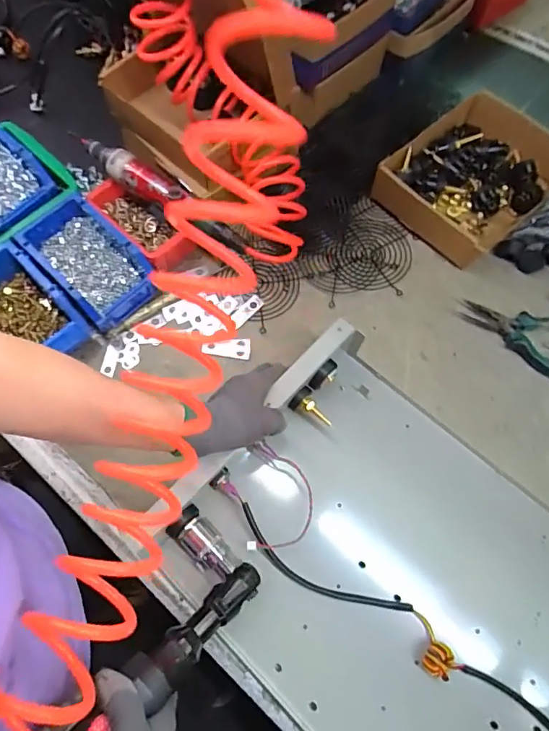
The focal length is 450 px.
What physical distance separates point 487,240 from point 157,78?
1.640 feet

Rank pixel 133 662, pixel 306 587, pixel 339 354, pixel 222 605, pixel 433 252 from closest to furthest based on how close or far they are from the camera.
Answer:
pixel 133 662
pixel 222 605
pixel 306 587
pixel 339 354
pixel 433 252

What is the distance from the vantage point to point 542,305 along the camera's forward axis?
2.026ft

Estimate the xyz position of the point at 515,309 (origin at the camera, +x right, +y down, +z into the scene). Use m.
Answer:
(0.310, -0.072, 0.616)

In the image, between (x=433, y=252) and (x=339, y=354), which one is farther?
(x=433, y=252)

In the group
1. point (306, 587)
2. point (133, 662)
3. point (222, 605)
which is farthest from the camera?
point (306, 587)

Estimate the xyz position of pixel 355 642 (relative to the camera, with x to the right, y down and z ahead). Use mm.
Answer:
(79, 275, 450)

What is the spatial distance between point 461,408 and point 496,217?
290 mm

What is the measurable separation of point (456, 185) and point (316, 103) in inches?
9.19

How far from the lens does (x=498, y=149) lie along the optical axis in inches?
26.54

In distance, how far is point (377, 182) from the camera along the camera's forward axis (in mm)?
636

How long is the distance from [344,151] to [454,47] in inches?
13.63

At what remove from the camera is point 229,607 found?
1.386 ft

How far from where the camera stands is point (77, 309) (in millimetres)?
541

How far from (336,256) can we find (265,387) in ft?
0.84

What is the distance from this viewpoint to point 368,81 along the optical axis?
0.74m

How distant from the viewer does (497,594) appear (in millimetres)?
475

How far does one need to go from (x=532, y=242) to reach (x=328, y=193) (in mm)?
276

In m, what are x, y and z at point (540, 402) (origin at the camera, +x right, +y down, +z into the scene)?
(0.314, 0.045, 0.563)

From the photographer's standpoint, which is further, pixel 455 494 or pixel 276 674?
pixel 455 494

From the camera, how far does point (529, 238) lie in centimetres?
62.1

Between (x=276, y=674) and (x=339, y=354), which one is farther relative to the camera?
(x=339, y=354)

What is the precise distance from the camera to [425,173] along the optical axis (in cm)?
65.7
